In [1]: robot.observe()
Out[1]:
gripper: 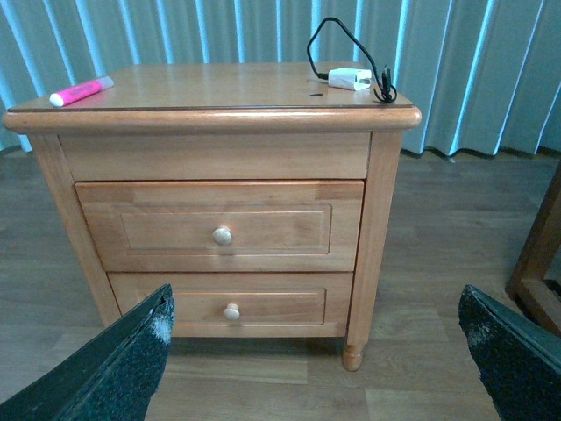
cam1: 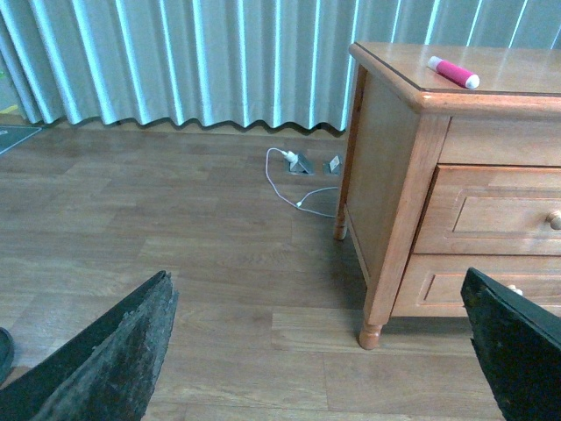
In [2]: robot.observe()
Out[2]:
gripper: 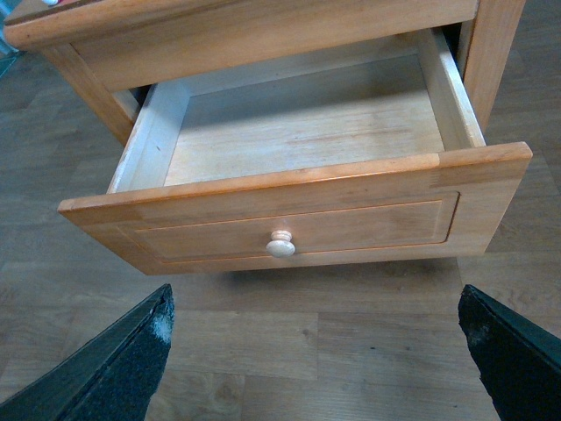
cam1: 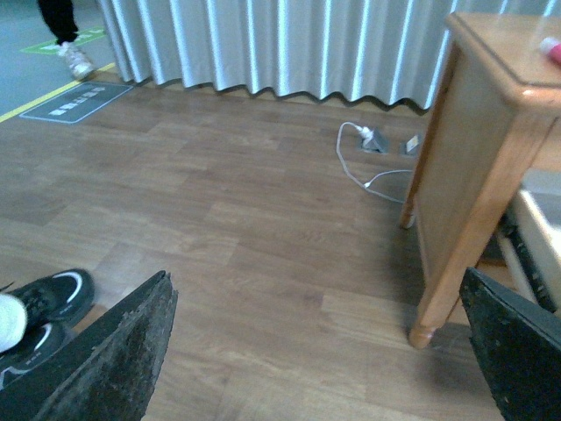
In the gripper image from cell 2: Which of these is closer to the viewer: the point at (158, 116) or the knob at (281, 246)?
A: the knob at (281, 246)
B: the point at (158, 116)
A
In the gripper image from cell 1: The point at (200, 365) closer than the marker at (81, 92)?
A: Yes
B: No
B
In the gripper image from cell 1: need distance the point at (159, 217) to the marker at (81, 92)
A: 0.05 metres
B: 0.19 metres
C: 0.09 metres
B
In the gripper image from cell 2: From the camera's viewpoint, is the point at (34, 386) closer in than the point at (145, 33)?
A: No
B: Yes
B
